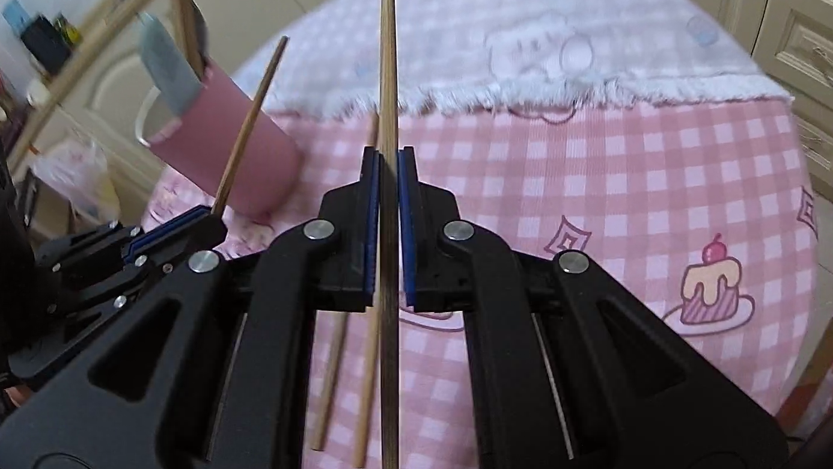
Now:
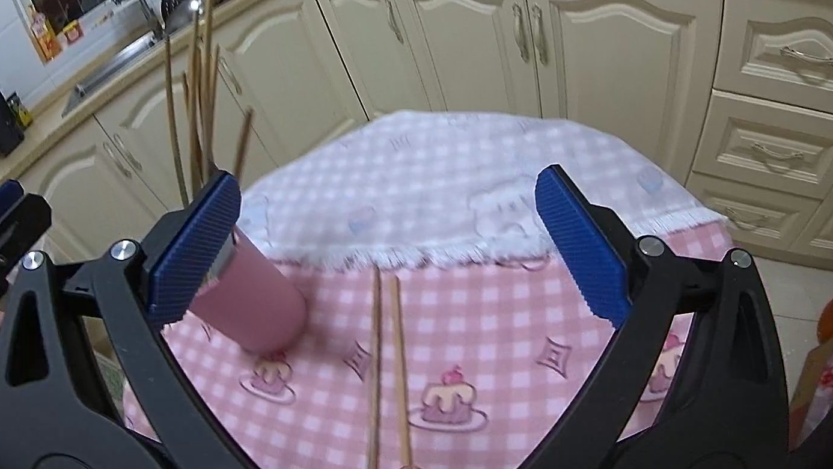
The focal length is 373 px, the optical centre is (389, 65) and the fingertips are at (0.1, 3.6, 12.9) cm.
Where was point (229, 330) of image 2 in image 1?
[199, 179]
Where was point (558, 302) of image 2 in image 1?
[581, 170]
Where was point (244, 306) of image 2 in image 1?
[217, 154]
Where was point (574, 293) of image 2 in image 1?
[602, 160]
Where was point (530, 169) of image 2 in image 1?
[560, 6]
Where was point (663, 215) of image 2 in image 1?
[719, 76]
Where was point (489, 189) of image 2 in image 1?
[510, 26]
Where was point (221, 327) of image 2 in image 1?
[191, 176]
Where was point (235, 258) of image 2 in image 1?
[203, 96]
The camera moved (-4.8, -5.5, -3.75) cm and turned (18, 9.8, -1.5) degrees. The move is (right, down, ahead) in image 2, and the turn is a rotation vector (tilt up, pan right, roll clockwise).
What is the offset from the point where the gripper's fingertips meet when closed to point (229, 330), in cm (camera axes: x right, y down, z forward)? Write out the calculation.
Match in image 1: (199, 179)
Lens distortion: too large to triangulate
Depth by eye ≈ 20.6 cm
Right of the camera ≈ -12.0 cm
Down from the camera ≈ 19.8 cm
From the fingertips = (right, down, depth) − fingertips = (-12.0, 19.8, 20.6) − (0.1, 3.6, 12.9) = (-12.1, 16.2, 7.7) cm
Would the fingertips close on that exact spot? no
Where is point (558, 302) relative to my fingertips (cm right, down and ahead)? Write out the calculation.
Match in image 1: (581, 170)
Lens distortion: too large to triangulate
Depth by eye ≈ 20.9 cm
Right of the camera ≈ 12.3 cm
Down from the camera ≈ 17.3 cm
From the fingertips = (right, down, depth) − fingertips = (12.3, 17.3, 20.9) − (0.1, 3.6, 12.9) = (12.2, 13.7, 8.0) cm
Would the fingertips close on that exact spot? no
